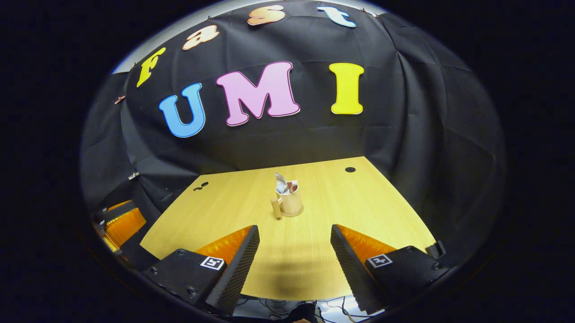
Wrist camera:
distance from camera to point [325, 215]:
436 millimeters
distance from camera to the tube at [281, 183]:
430 millimeters
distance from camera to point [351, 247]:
90 millimeters
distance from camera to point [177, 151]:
728 millimeters
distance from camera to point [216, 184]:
768 millimeters
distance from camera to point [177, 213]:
517 millimeters
